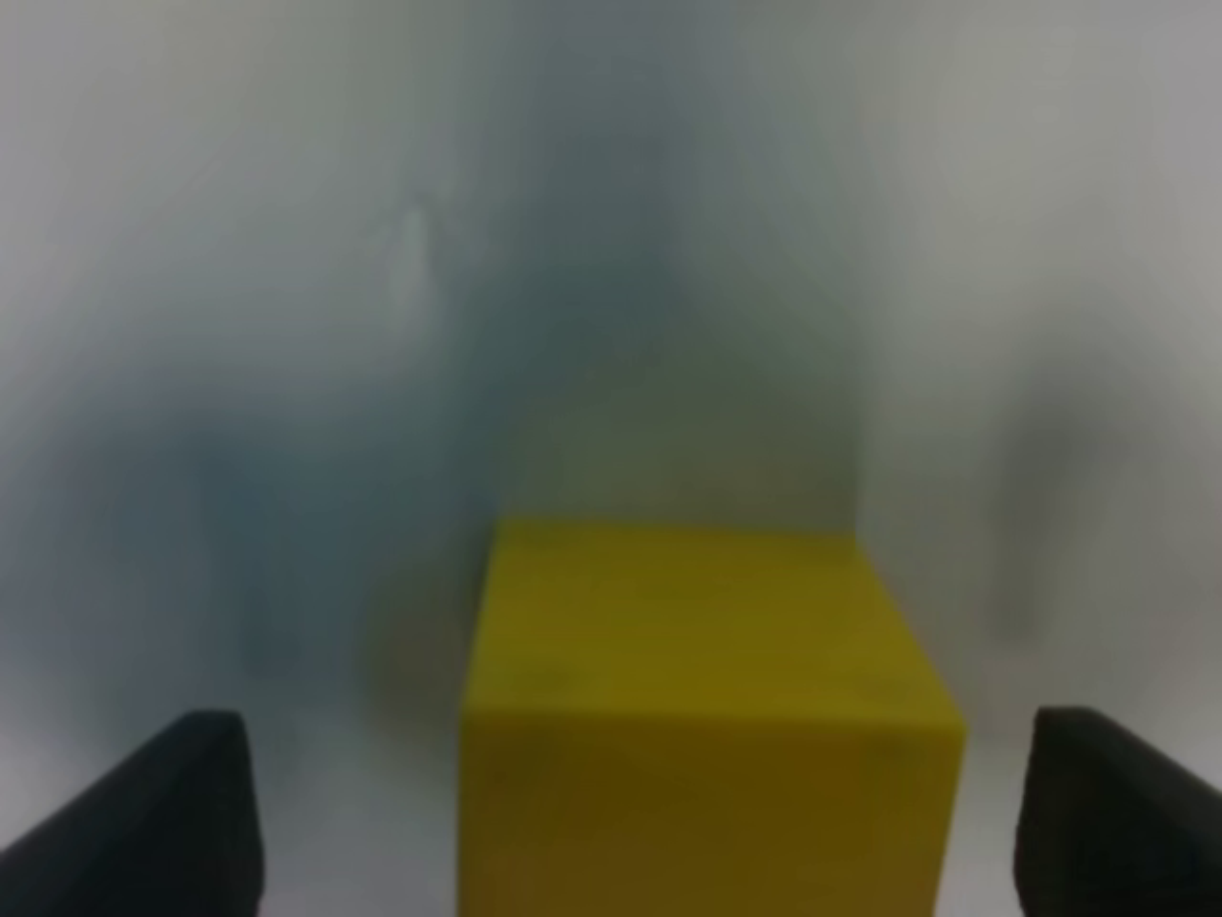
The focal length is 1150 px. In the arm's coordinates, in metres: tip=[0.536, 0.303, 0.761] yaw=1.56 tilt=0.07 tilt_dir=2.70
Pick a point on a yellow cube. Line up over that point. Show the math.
Yellow cube: pixel (707, 707)
Spot straight below the gripper: (653, 748)
Gap right in the image: about 0.003 m
Gap up in the image: about 0.017 m
Image right, in the arm's axes = (cos(yaw), sin(yaw)) = (cos(1.56), sin(1.56)) = (0.011, 1.000)
Image up, in the arm's axes = (-sin(yaw), cos(yaw)) = (-1.000, 0.011)
Move = gap right * image right + gap up * image up = 0.003 * (0.011, 1.000) + 0.017 * (-1.000, 0.011) = (-0.017, 0.003) m
Target = tip + move = (0.536, 0.303) + (-0.017, 0.003) = (0.519, 0.306) m
Distance to move = sqrt((-0.017)^2 + 0.003^2) = 0.017 m
Lined up before the move (within 0.02 m)? 0.017 < 0.02, so yes
